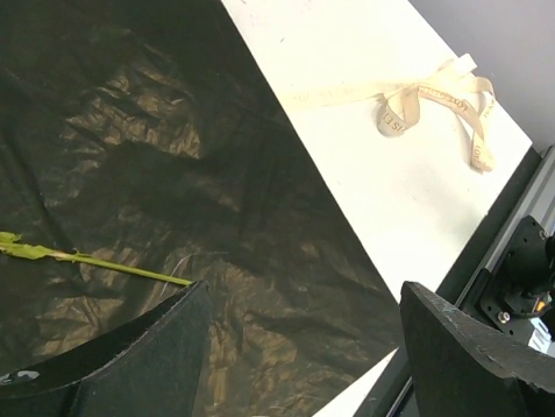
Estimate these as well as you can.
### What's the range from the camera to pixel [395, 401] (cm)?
About 43.2 centimetres.

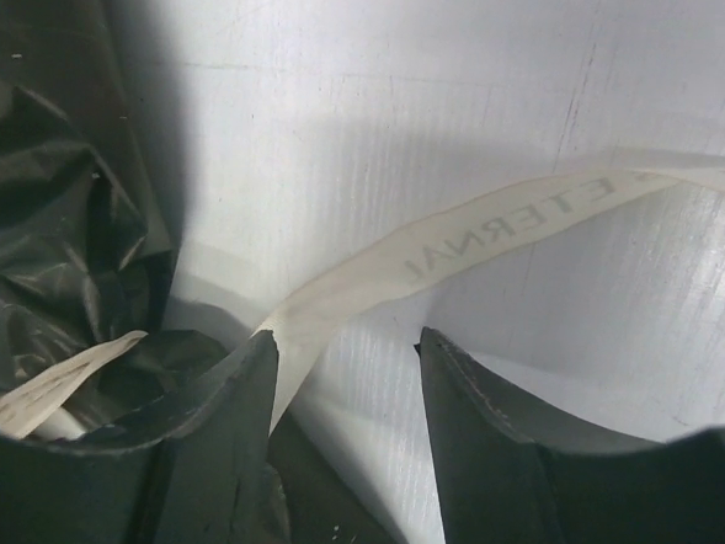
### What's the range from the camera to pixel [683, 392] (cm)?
About 12.1 centimetres.

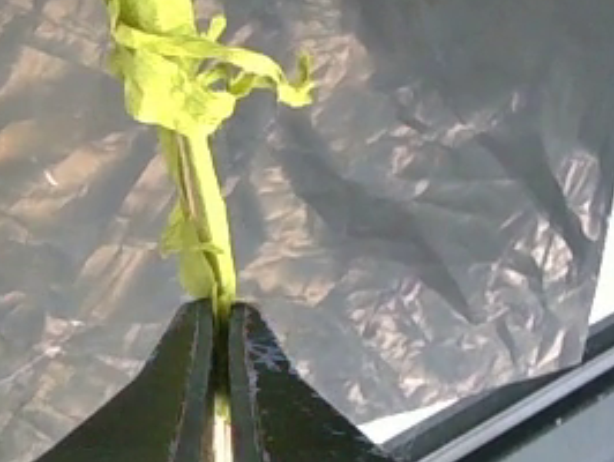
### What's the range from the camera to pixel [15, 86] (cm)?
About 21.8 centimetres.

